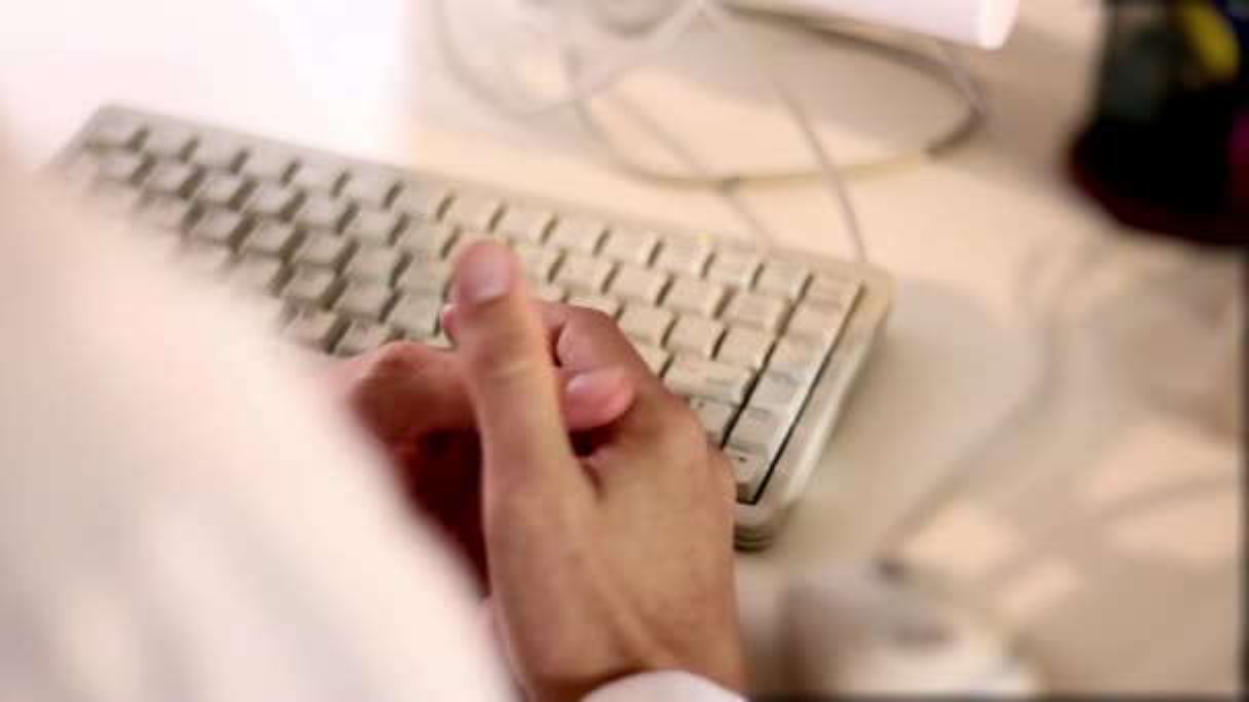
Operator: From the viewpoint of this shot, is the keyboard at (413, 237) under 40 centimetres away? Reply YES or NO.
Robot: NO
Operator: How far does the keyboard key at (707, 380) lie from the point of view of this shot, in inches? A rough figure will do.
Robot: 28 inches
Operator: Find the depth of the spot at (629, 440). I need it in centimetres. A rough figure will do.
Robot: 63 centimetres
